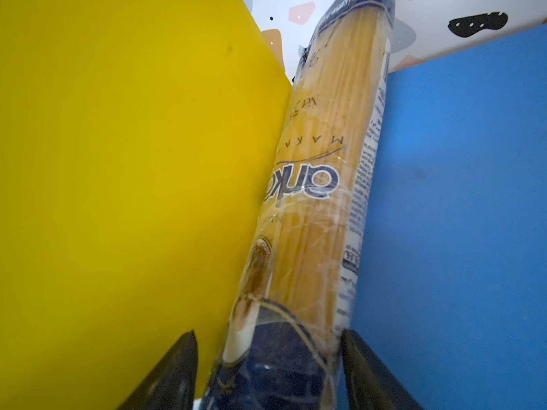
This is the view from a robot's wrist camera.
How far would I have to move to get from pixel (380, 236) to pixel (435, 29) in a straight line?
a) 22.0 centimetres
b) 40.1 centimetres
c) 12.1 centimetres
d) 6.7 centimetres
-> a) 22.0 centimetres
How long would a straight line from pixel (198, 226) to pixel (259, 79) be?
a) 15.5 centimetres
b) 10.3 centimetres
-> b) 10.3 centimetres
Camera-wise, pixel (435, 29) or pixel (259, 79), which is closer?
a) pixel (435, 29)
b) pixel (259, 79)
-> b) pixel (259, 79)
